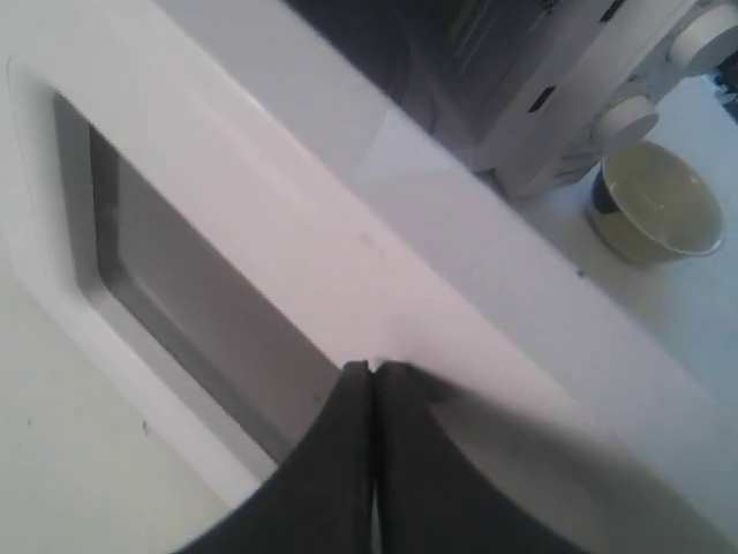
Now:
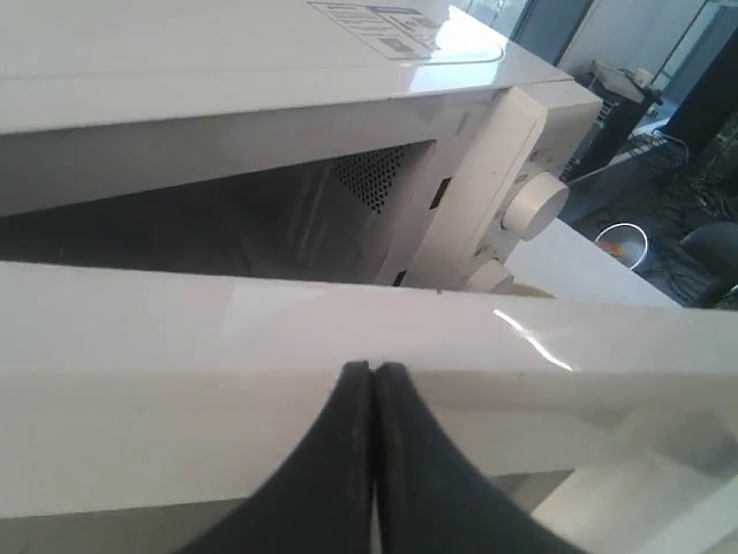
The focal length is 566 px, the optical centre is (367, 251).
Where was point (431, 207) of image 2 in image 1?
[602, 20]
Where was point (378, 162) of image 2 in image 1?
out of view
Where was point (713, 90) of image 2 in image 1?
out of view
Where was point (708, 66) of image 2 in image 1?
out of view
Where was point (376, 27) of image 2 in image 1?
out of view
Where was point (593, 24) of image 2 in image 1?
out of view
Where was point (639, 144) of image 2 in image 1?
out of view
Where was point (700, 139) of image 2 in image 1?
out of view
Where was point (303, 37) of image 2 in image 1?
out of view
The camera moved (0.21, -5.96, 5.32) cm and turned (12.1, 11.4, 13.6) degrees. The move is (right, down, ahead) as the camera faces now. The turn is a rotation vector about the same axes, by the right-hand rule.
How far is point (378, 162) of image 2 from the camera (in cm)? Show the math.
Same point in image 1: out of view, so can't triangulate
Depth by eye: about 35.0 cm
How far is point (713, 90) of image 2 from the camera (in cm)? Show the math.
Same point in image 1: out of view, so can't triangulate
Depth by eye: about 398.9 cm
